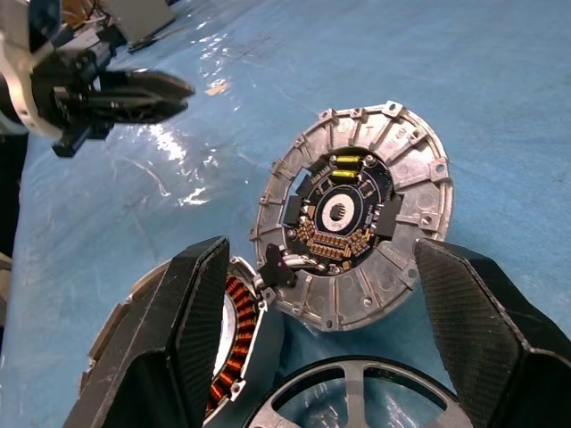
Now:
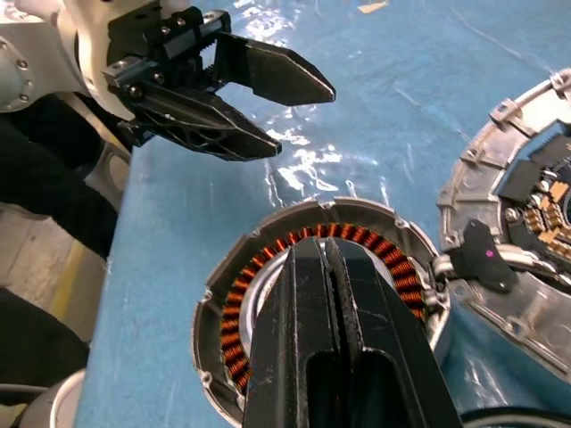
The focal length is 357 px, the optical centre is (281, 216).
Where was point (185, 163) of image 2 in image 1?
[69, 257]
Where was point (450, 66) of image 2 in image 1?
[274, 128]
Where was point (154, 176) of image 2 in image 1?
[41, 277]
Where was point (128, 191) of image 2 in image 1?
[14, 299]
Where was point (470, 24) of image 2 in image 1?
[285, 94]
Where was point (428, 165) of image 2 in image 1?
hidden
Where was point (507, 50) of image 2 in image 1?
[310, 110]
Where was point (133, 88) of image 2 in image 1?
moved
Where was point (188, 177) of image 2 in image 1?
[74, 269]
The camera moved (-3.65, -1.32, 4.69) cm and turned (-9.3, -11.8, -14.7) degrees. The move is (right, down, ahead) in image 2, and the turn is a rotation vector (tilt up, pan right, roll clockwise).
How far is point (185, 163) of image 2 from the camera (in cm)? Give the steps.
Match in image 1: (69, 257)
Lens distortion: small
Without the rotation = (69, 257) rotated by (9.3, 11.8, 14.7) degrees = (161, 157)
Disparity in x = 161 − 185 = -24 px
Pixels from centre = 161 − 281 = -120 px
Depth = (focal length × move right − pixels from centre × move ahead) / disparity = (357 × (-3.65) − (-120) × 4.69) / (-24) = (-1303.05 − (-562.8)) / (-24) = -740.25 / (-24) = 30.8 cm
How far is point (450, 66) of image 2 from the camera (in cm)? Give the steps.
Match in image 1: (274, 128)
Lens distortion: small
Without the rotation = (274, 128) rotated by (9.3, 11.8, 14.7) degrees = (382, 72)
Disparity in x = 382 − 450 = -68 px
Pixels from centre = 382 − 281 = 101 px
Depth = (focal length × move right − pixels from centre × move ahead) / disparity = (357 × (-3.65) − 101 × 4.69) / (-68) = (-1303.05 − 473.69) / (-68) = -1776.74 / (-68) = 26.1 cm
